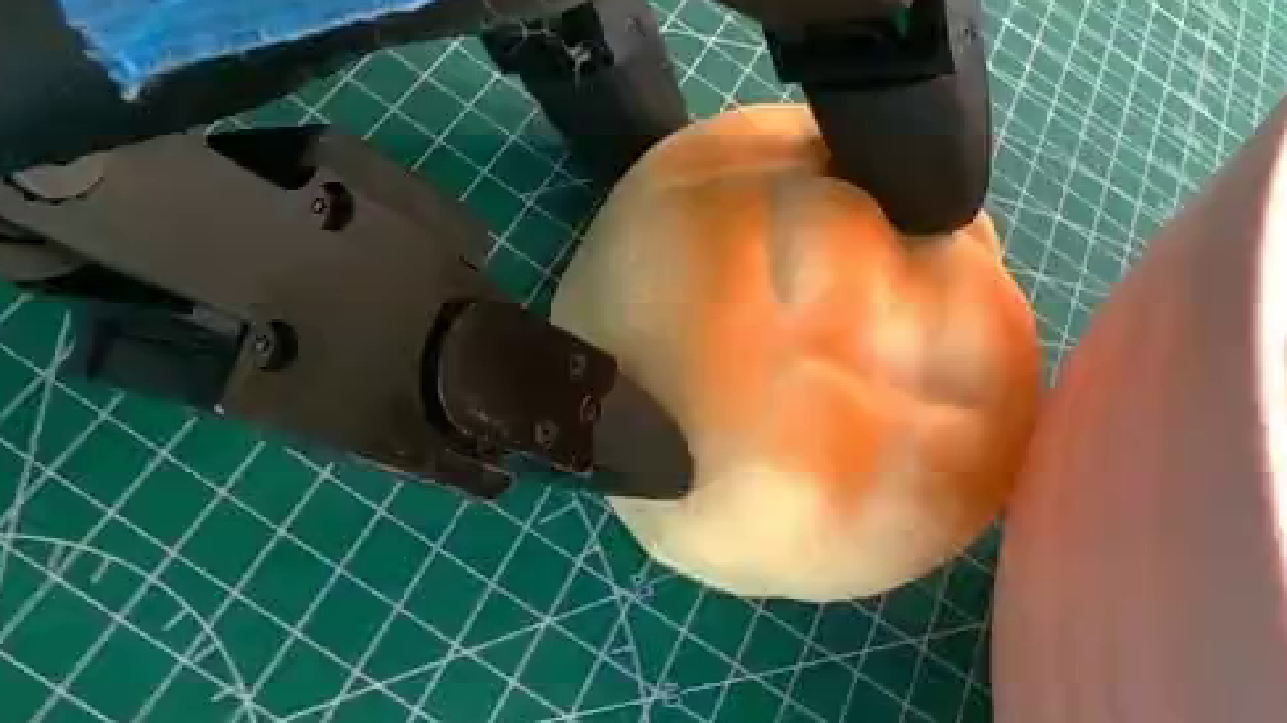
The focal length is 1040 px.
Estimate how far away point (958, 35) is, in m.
0.129
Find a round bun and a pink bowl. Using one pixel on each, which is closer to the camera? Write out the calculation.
Round bun: pixel (845, 365), depth ≈ 14.0 cm
Pink bowl: pixel (1167, 687), depth ≈ 9.4 cm
Depths: 9.4 < 14.0
Answer: pink bowl
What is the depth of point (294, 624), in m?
0.139
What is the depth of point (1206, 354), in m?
0.101
